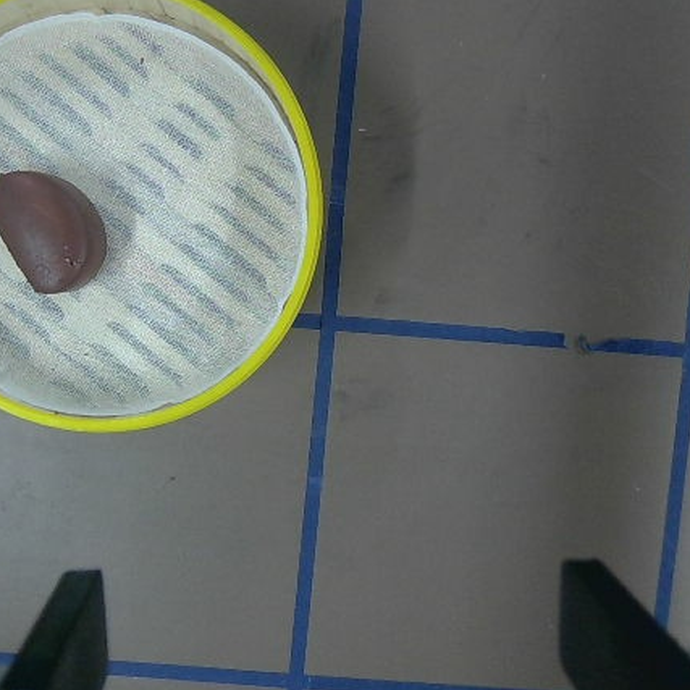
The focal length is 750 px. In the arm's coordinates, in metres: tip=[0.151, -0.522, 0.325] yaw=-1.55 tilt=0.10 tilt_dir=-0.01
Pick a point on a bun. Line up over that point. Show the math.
Bun: at (47, 230)
Going straight down, the gripper lands at: (291, 400)
Offset right in the image ~ -0.119 m
Offset up in the image ~ 0.098 m
Image right, in the arm's axes = (cos(yaw), sin(yaw)) = (cos(-1.55), sin(-1.55)) = (0.021, -1.000)
Image up, in the arm's axes = (-sin(yaw), cos(yaw)) = (1.000, 0.021)
Move = offset right * image right + offset up * image up = -0.119 * (0.021, -1.000) + 0.098 * (1.000, 0.021) = (0.096, 0.121) m
Target = tip + move = (0.151, -0.522) + (0.096, 0.121) = (0.247, -0.401) m
Length of the move = sqrt(0.096**2 + 0.121**2) = 0.154 m
Lined up to begin with (within 0.02 m)? 0.154 >= 0.02, so no
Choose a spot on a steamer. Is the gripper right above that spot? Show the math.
Steamer: at (172, 307)
Going straight down, the gripper lands at: (291, 400)
Offset right in the image ~ -0.066 m
Offset up in the image ~ 0.060 m
Image right, in the arm's axes = (cos(yaw), sin(yaw)) = (cos(-1.55), sin(-1.55)) = (0.021, -1.000)
Image up, in the arm's axes = (-sin(yaw), cos(yaw)) = (1.000, 0.021)
Move = offset right * image right + offset up * image up = -0.066 * (0.021, -1.000) + 0.060 * (1.000, 0.021) = (0.059, 0.067) m
Target = tip + move = (0.151, -0.522) + (0.059, 0.067) = (0.210, -0.455) m
Length of the move = sqrt(0.059**2 + 0.067**2) = 0.089 m
Lined up (within 0.02 m)? 0.089 >= 0.02, so no
